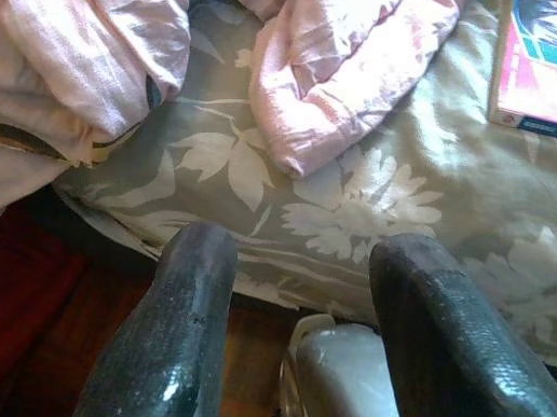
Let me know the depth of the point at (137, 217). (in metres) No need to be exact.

Somewhere near 0.37 metres.

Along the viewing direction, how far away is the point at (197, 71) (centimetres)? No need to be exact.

30 centimetres from the camera.

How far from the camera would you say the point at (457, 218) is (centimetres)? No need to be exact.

The depth is 29 centimetres.

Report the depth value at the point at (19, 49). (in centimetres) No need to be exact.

Looks like 23 centimetres.

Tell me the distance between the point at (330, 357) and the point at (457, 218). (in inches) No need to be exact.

roughly 5 inches

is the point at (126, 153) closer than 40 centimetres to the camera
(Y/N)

Y

